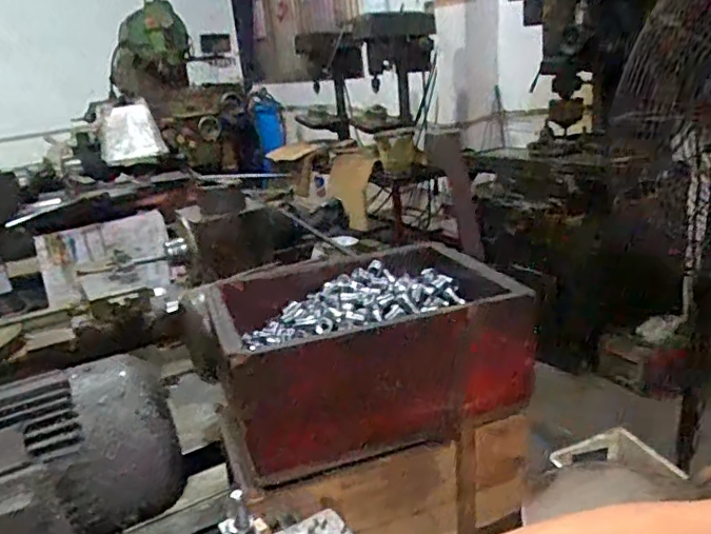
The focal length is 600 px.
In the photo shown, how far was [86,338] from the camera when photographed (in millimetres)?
1184

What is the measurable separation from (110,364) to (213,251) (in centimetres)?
67.0

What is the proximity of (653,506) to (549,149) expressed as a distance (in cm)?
253.9

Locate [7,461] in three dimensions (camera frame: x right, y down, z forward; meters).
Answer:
(-0.339, 0.190, 0.571)

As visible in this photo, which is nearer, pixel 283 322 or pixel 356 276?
pixel 283 322

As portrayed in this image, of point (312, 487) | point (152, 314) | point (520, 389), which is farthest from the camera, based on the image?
point (152, 314)

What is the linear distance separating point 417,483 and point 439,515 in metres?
0.07

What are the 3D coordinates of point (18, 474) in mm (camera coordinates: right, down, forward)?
(-309, 190, 536)

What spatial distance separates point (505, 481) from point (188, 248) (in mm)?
870

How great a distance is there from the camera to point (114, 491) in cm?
60.8

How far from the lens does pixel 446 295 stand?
0.79m

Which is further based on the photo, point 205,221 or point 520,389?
point 205,221

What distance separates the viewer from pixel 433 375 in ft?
2.33

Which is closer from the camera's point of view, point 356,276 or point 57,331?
point 356,276

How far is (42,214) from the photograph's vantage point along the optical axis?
2640 millimetres

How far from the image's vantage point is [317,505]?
2.082ft

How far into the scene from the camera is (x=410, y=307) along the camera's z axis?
0.75m

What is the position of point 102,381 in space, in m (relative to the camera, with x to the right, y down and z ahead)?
(-0.274, 0.124, 0.639)

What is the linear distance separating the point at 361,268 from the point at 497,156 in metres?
2.18

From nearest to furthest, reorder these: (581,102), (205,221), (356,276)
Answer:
1. (356,276)
2. (205,221)
3. (581,102)

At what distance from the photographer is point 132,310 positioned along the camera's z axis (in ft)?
3.86

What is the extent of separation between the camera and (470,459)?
29.03 inches

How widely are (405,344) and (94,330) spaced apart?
75.4 cm
